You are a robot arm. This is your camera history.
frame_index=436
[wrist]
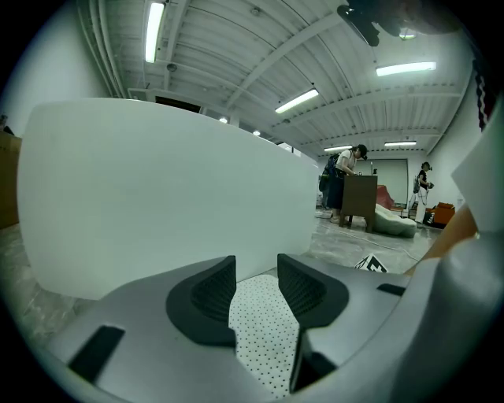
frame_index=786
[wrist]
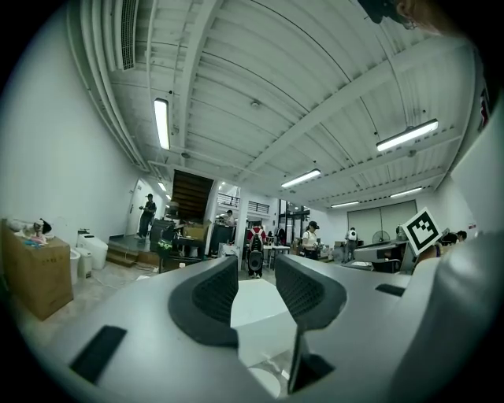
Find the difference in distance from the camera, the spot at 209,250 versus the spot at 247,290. 6.6 ft
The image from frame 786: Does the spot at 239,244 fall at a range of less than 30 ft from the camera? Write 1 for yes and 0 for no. 1
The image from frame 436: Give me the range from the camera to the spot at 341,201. 5.7 ft
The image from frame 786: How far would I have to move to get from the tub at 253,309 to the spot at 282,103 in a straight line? 7.6 ft
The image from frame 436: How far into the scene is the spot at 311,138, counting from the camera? 14.2 ft
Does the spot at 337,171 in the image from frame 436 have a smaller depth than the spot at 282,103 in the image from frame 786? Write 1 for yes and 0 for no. 0
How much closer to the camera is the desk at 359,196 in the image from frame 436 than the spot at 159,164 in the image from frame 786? 4.1 ft
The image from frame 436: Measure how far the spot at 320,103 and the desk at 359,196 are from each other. 8.9 ft
